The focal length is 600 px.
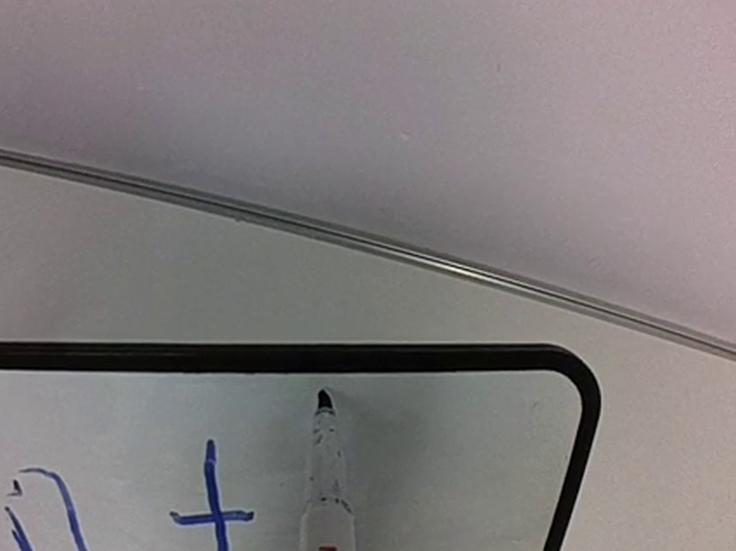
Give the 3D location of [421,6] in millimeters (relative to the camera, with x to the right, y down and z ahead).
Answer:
(42, -203, 420)

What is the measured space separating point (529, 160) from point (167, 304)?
309 millimetres

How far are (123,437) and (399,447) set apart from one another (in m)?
0.069

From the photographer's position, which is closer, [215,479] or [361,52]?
[215,479]

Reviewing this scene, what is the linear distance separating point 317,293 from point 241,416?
1.088 feet

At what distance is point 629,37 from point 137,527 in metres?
0.428

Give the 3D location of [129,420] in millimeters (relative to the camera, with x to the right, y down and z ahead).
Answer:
(-58, 34, 133)

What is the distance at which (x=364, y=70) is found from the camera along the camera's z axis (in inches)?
18.25

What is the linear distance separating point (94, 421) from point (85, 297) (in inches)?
13.34

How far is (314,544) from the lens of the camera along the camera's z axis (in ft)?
0.297

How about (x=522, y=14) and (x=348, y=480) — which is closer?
(x=348, y=480)

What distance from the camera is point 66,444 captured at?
133 millimetres

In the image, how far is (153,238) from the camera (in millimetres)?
495

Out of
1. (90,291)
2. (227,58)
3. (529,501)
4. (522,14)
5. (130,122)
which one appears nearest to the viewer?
(529,501)

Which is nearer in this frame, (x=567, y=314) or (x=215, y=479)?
(x=215, y=479)

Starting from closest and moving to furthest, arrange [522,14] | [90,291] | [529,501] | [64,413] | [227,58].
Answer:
[64,413] < [529,501] < [522,14] < [90,291] < [227,58]

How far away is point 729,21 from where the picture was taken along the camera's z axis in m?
0.355

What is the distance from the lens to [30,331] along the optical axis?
39.6 cm

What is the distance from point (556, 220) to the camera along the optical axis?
19.63 inches

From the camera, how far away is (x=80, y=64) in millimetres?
521

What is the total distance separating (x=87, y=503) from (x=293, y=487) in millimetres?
57

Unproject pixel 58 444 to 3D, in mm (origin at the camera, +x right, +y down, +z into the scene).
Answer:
(-78, 42, 132)

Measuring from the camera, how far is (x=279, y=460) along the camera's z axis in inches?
5.63
